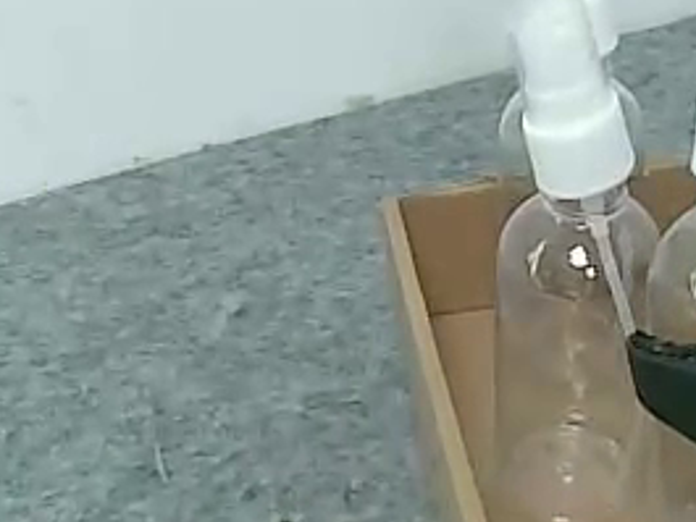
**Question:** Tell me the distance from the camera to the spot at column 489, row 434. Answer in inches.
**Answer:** Approximately 14.2 in

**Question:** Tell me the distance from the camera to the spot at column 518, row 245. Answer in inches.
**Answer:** Approximately 11.2 in

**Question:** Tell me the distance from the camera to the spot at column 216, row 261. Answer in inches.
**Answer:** Approximately 17.8 in

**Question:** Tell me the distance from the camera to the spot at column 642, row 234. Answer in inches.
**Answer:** Approximately 11.1 in

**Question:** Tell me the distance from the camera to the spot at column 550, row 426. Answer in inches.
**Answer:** Approximately 12.4 in

